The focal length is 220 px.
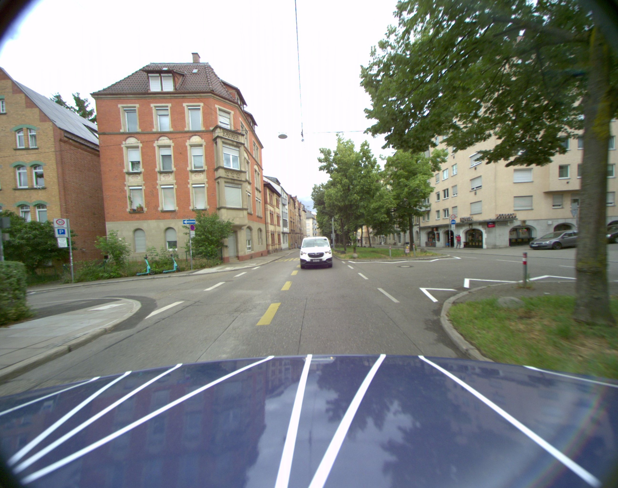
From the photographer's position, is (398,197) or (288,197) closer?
(398,197)

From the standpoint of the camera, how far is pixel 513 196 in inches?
860

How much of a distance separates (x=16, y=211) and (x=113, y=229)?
762 cm

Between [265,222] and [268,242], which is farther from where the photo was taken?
[268,242]

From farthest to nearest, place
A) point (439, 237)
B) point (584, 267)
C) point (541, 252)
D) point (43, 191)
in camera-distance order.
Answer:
point (439, 237) > point (43, 191) > point (541, 252) > point (584, 267)

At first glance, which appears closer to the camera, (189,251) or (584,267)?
(584,267)

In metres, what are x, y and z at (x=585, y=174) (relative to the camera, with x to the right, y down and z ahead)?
(3.76, -0.98, 2.97)

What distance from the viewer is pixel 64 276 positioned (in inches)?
561

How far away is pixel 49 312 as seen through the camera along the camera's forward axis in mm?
6489

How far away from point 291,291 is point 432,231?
37.4m

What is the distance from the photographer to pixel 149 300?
7.72 meters

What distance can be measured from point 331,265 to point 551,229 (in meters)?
25.5

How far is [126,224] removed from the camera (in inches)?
694

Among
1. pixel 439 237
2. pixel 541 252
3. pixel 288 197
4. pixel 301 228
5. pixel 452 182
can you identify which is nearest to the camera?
pixel 541 252

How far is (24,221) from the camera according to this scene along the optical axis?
579 inches

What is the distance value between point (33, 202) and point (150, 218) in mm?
9178

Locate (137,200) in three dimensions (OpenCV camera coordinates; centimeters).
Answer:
(-1415, -376, 1776)

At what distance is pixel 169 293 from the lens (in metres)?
8.54

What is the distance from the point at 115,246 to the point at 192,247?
14.8 feet

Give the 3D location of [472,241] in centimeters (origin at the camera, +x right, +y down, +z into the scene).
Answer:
(1970, -57, 2637)

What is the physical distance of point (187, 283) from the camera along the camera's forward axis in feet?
34.3

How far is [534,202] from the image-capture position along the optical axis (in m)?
21.9

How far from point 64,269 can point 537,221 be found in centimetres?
4306
